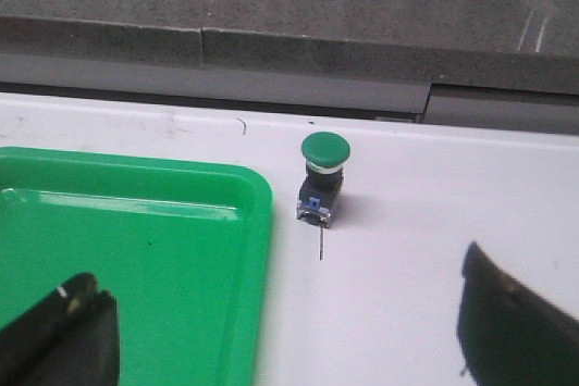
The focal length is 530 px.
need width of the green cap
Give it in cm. Maybe 3.7 cm.
